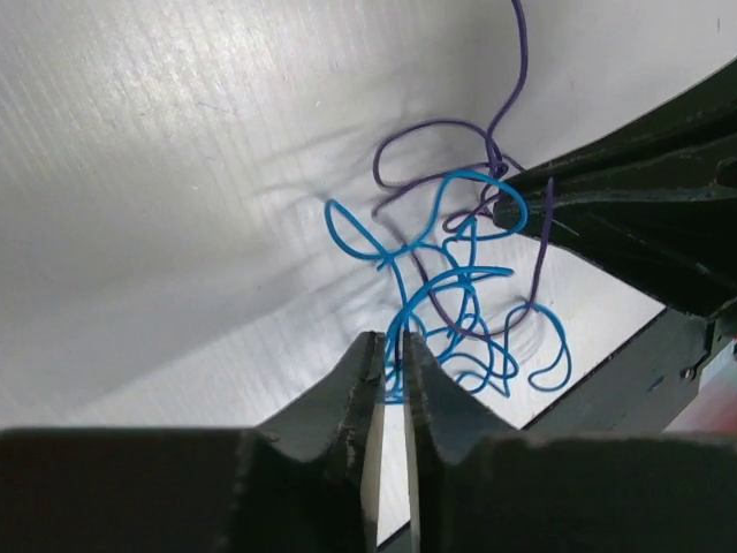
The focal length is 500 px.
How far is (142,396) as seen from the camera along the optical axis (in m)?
0.156

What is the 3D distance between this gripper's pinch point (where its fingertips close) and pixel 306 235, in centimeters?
4.7

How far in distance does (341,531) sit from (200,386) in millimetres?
112

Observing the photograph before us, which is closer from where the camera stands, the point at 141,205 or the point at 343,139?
the point at 141,205

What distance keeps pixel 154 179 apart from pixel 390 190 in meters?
0.078

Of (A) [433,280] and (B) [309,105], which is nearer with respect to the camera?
(B) [309,105]

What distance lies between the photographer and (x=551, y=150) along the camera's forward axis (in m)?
0.215

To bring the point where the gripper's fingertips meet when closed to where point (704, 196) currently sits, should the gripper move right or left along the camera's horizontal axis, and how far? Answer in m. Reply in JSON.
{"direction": "right", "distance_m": 0.079}

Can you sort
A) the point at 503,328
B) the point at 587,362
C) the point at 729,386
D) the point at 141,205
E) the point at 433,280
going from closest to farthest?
the point at 141,205 < the point at 433,280 < the point at 503,328 < the point at 587,362 < the point at 729,386

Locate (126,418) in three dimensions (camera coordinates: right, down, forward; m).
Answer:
(-0.075, 0.044, 0.155)

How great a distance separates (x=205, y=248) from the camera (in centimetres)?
15.0

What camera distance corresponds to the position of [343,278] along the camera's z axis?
180 mm

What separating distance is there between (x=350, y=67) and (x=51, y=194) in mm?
90

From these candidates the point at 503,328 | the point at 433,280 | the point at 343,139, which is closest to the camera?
the point at 343,139

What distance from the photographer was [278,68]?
144mm

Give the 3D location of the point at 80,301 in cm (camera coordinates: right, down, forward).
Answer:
(-7.8, 0.7, 13.7)

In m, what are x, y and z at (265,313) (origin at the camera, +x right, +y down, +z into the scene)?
(-0.035, 0.013, 0.168)

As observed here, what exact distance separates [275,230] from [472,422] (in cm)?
10.2

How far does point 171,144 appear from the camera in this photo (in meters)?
0.136

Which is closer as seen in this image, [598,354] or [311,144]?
[311,144]

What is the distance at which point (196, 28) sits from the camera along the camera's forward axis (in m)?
0.130

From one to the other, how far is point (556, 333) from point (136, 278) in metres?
0.211

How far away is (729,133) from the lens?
12.1 centimetres

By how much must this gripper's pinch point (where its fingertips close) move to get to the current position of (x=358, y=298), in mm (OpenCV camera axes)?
(-10, -13, 38)

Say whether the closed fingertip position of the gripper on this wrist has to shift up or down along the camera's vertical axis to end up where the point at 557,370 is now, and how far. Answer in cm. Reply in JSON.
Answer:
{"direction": "down", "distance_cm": 3.3}

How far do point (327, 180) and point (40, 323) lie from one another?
0.090m

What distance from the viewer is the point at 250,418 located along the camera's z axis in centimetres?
17.9
